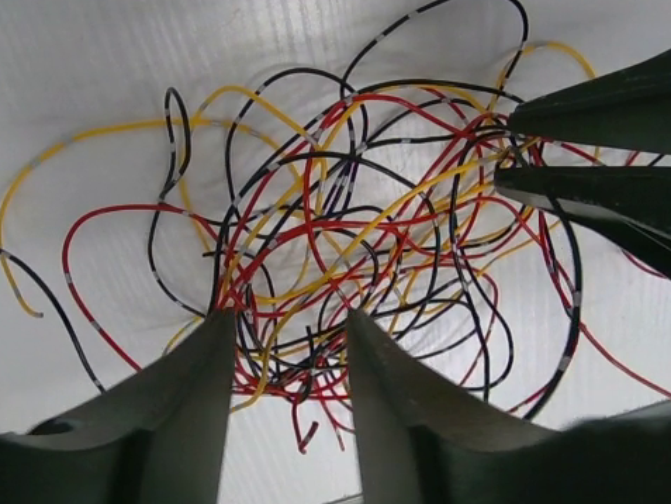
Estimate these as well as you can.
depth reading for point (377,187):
204 millimeters
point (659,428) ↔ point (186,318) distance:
194 millimeters
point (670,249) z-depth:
143 millimeters
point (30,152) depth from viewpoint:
169 millimeters
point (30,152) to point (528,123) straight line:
156 millimeters
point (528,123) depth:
161 millimeters
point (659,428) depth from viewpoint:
32 millimeters
